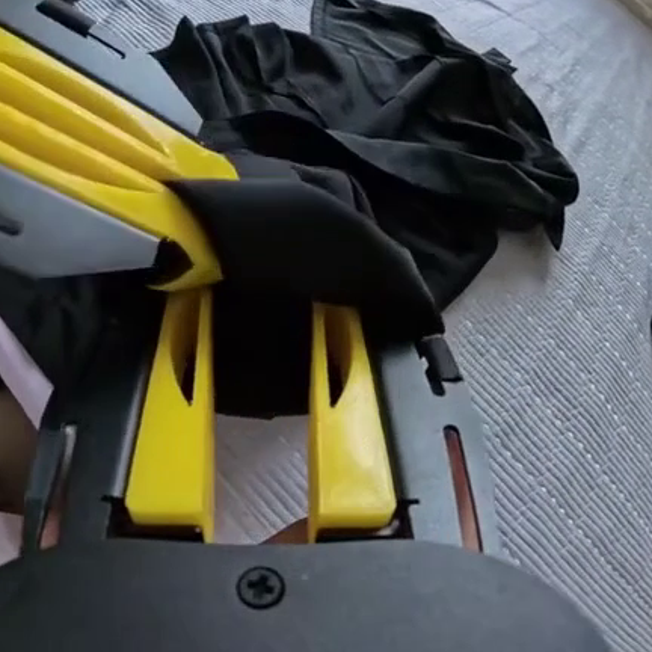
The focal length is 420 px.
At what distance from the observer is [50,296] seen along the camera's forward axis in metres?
0.324

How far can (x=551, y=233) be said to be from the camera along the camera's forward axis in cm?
52.0

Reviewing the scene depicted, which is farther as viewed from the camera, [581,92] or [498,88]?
[581,92]

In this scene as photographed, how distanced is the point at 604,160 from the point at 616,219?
153 millimetres

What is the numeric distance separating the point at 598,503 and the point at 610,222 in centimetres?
44.2

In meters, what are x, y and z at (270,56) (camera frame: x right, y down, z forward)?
(-0.065, -0.356, 0.480)

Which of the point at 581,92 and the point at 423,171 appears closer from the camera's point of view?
the point at 423,171

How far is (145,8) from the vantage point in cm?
47.9

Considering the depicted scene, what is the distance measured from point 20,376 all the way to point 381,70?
0.602m

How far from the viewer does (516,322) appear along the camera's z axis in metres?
0.472

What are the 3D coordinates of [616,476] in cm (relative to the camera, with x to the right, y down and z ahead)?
(36.3, 19.6, 45.0)

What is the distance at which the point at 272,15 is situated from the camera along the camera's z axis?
0.550 m

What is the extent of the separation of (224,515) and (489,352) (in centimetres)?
30.9

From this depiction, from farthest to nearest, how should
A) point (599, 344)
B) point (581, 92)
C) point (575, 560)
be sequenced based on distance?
point (581, 92) → point (599, 344) → point (575, 560)

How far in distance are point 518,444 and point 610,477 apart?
0.164 metres

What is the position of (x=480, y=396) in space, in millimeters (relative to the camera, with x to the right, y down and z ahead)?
(158, 74, 420)

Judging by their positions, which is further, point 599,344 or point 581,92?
point 581,92

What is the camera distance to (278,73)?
479 mm

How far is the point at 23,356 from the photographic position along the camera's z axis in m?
0.314

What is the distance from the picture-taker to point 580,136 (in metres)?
0.689

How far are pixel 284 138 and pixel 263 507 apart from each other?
37.0 centimetres

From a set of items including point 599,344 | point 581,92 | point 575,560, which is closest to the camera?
point 575,560

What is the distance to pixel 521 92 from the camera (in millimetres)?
605
